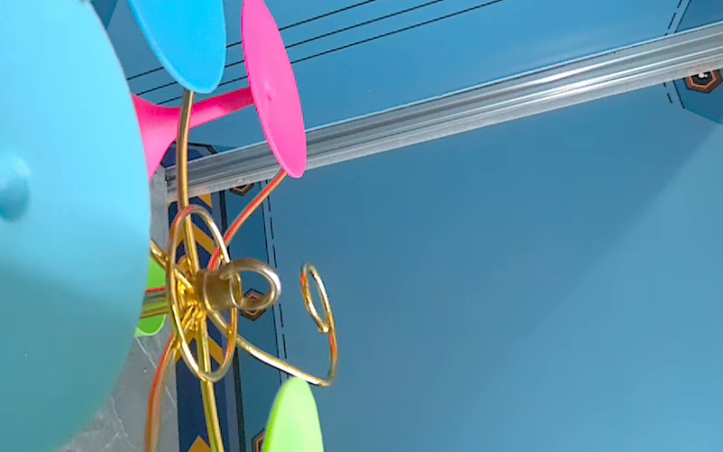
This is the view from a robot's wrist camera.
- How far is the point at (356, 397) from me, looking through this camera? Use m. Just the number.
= 0.879
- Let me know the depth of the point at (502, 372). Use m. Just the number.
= 0.857
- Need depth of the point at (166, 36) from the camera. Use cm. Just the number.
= 15.4
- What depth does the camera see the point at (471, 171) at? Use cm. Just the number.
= 93.7
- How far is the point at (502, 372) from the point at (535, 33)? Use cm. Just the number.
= 41.7
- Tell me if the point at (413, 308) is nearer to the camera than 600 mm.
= No.
